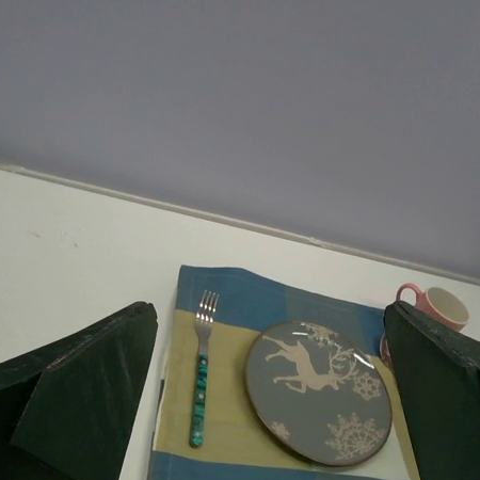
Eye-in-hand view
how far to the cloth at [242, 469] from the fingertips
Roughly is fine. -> Roughly 14 in.
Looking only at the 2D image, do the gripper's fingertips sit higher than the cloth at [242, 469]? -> Yes.
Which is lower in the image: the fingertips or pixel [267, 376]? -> Pixel [267, 376].
